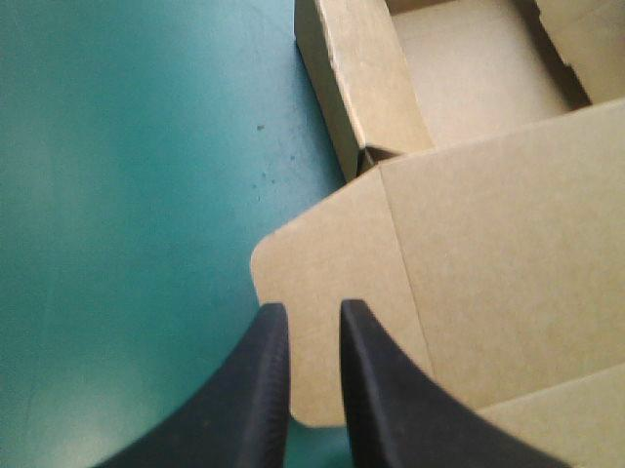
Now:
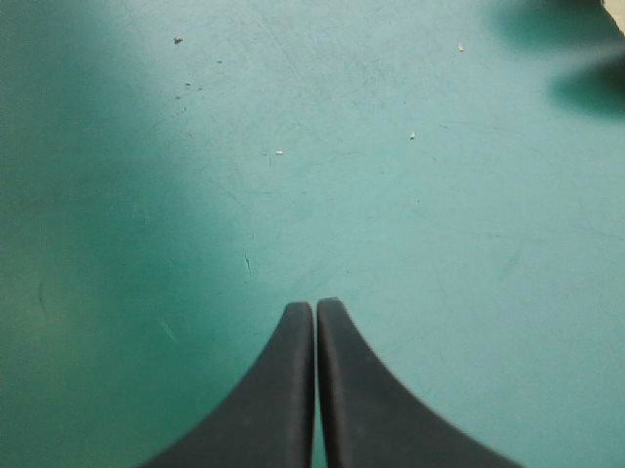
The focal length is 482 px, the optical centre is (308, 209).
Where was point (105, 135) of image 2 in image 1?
[193, 220]
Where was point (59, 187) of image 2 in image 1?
[155, 262]
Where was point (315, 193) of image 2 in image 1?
hidden
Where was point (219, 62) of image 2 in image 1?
[290, 168]
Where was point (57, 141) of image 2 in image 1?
[155, 218]
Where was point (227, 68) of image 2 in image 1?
[295, 176]
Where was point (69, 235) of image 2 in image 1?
[161, 306]
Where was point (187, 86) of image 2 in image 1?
[262, 186]
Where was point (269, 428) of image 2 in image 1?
on the gripper
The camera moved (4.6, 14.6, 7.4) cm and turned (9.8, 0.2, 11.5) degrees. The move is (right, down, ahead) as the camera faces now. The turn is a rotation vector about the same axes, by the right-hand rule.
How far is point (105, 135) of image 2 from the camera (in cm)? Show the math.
Match in image 1: (193, 220)
Lens distortion: small
Corrected for the turn = (193, 220) rotated by (-9.8, -0.2, -11.5) degrees = (202, 327)
Disparity in y = 327 − 135 = 192 px
Pixels from centre = 327 − 209 = 118 px
Depth = (focal length × move down − pixels from centre × move ahead) ÷ disparity = (482 × 14.6 − 118 × 7.4) ÷ 192 = (7037.2 − 873.2) ÷ 192 = 6164 ÷ 192 = 32.1 cm
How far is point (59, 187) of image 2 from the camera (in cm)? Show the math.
Match in image 1: (155, 262)
Lens distortion: small
Corrected for the turn = (155, 262) rotated by (-9.8, -0.2, -11.5) degrees = (170, 379)
Disparity in y = 379 − 187 = 192 px
Pixels from centre = 379 − 209 = 170 px
Depth = (focal length × move down − pixels from centre × move ahead) ÷ disparity = (482 × 14.6 − 170 × 7.4) ÷ 192 = (7037.2 − 1258) ÷ 192 = 5779.2 ÷ 192 = 30.1 cm
